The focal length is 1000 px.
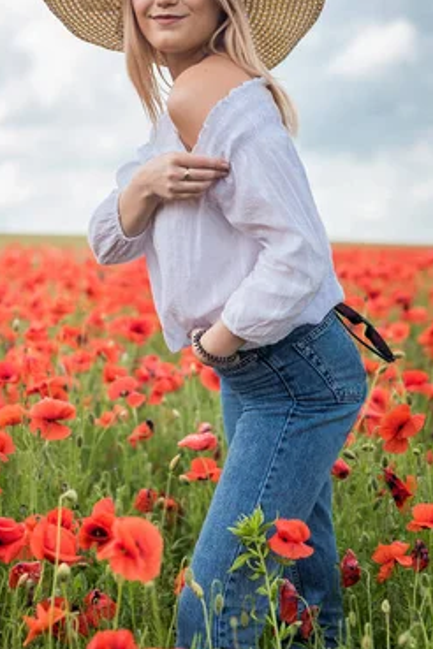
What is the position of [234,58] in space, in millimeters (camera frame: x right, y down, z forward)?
(45, -639, 2363)

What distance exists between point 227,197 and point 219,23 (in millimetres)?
546

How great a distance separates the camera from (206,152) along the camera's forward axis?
2212 millimetres

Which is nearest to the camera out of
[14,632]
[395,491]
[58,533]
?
[58,533]

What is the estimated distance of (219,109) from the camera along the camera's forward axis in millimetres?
2180

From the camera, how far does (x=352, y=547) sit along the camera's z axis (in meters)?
3.36

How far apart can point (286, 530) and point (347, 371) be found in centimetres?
43

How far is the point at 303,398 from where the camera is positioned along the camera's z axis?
2.30 m

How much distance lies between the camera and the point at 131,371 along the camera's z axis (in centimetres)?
596

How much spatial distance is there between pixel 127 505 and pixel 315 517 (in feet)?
3.87

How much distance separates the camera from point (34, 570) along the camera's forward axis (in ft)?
7.95

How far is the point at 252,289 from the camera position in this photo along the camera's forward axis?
83.1 inches

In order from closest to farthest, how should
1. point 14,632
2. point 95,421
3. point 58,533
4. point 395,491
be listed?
1. point 58,533
2. point 14,632
3. point 395,491
4. point 95,421

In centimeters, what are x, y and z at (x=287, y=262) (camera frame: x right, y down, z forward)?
(15, -13, 211)

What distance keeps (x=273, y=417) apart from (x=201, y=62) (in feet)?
2.78

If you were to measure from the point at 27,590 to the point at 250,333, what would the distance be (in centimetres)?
81

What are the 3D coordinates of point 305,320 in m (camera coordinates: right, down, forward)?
(0.20, -0.01, 2.27)

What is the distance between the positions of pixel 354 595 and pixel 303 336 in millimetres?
1089

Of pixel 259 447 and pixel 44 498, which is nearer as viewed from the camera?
pixel 259 447

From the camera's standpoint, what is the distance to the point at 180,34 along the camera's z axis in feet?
7.82

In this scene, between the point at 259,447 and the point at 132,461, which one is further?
the point at 132,461

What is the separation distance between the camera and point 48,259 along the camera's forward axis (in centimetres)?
986

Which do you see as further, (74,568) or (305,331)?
(74,568)
